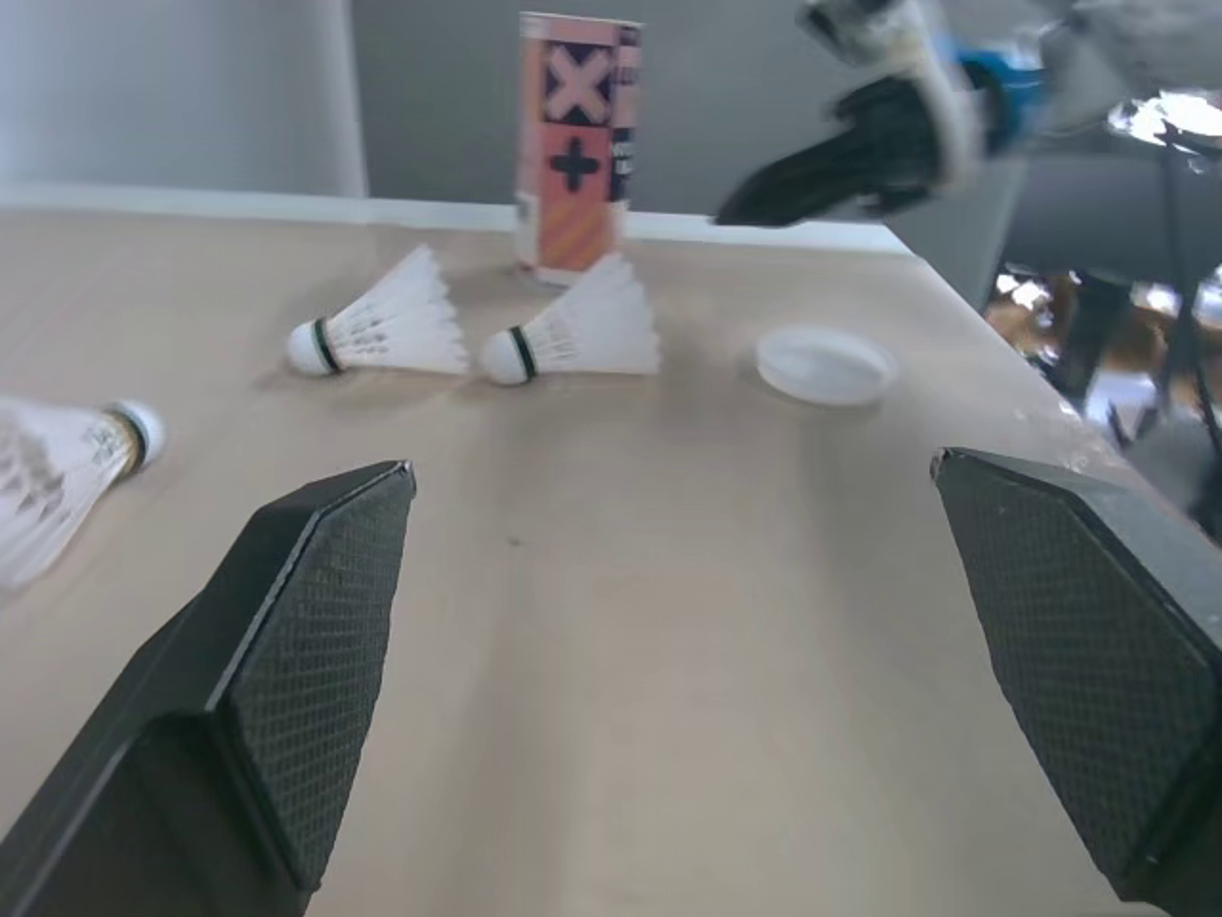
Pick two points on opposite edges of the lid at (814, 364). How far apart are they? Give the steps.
Physical span: about 7.1 cm
Edge pixels: (755, 356), (895, 376)
Apparent span = sqrt((895 - 755)^2 + (376 - 356)^2) = 141 px
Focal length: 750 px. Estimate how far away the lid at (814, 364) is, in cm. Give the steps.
Distance from the camera = focal length * physical span / apparent span = 750 * 7.1 / 141 = 37.8 cm
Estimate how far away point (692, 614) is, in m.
0.23
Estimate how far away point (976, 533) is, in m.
0.09
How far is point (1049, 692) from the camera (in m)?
0.07
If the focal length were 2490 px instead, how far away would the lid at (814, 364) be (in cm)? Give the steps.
Distance from the camera = focal length * physical span / apparent span = 2490 * 7.1 / 141 = 125.4 cm
